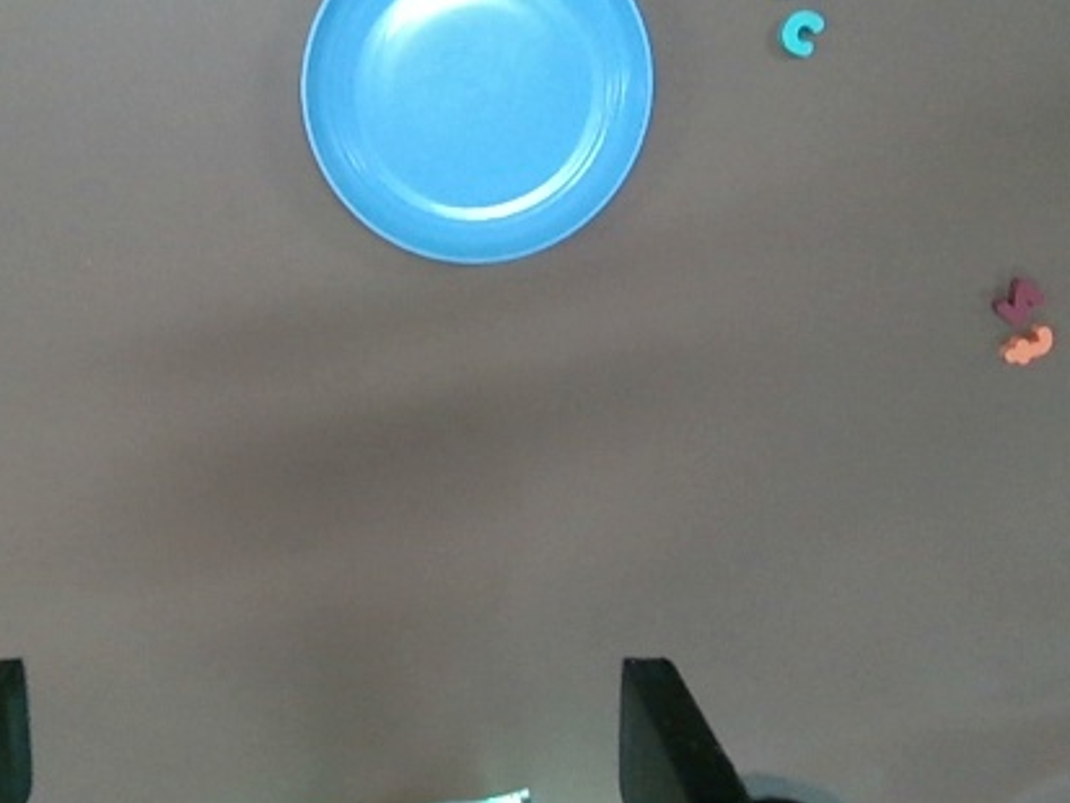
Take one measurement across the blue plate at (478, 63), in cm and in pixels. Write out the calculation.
Actual span ≈ 19.8 cm
Opposite edges: (304, 85), (654, 85)
Span in the image = 654 - 304 = 350 px
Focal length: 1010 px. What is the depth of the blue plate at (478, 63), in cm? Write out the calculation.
Depth = focal length · actual span / span in the image = 1010 · 19.8 / 350 = 57.1 cm
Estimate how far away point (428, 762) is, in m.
0.702
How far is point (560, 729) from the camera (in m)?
0.697
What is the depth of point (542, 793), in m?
0.710
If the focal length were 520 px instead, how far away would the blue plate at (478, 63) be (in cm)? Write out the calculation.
Depth = focal length · actual span / span in the image = 520 · 19.8 / 350 = 29.4 cm
